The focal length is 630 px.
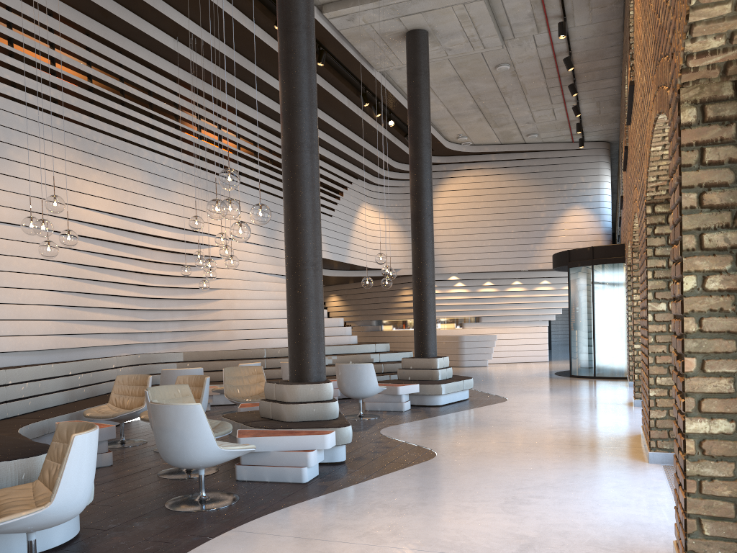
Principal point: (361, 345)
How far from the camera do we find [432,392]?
9569 millimetres

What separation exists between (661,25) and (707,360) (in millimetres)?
1978

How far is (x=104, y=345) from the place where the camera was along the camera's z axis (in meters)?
9.77

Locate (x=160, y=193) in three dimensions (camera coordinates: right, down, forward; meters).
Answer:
(-3.01, -2.28, 9.51)

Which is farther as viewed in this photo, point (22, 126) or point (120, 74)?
point (120, 74)

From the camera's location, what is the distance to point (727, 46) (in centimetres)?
252

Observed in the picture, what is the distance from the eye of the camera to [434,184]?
18.1 meters

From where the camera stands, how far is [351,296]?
70.0 feet

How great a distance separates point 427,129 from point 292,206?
491 cm

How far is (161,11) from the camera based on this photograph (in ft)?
28.2

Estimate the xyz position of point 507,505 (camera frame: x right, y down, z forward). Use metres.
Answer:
(0.99, 1.09, 4.29)

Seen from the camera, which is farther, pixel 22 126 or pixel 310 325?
pixel 22 126

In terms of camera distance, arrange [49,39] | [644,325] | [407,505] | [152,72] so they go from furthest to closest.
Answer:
[152,72] → [49,39] → [644,325] → [407,505]

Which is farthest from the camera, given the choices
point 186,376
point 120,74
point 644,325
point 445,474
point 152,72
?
point 152,72

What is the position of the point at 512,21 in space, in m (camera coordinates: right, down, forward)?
(2.47, -5.28, 10.34)

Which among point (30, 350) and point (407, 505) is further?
point (30, 350)

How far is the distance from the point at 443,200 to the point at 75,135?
38.6ft

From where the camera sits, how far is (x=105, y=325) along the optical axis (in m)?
9.07

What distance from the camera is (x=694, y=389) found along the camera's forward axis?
2740 mm

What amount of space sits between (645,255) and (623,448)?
185 centimetres

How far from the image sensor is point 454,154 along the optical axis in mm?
17618

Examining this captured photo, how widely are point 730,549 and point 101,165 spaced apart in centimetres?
828

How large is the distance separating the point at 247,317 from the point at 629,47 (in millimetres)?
7244
